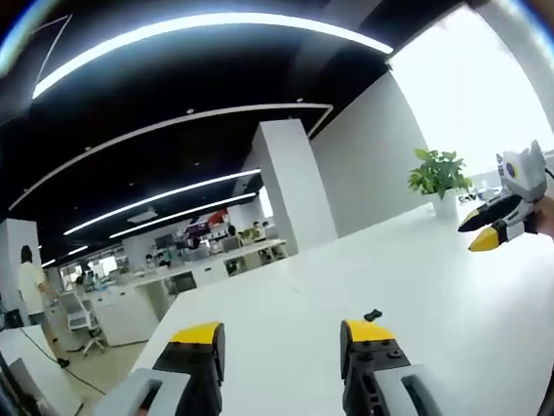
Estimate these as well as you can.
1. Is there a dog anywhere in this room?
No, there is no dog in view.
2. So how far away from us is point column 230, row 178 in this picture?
16.1 feet
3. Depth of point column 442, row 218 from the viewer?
2.5 feet
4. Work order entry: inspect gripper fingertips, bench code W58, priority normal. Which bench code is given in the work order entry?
W58
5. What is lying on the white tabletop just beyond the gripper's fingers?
A small dark object
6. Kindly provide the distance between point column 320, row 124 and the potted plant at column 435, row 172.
10.4 feet
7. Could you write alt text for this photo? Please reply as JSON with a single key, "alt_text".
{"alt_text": "Tilted view across a white tabletop in an office with a dark ceiling and long strip lights, with yellow-tipped gripper fingers in the foreground."}
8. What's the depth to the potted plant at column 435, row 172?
2.6 feet
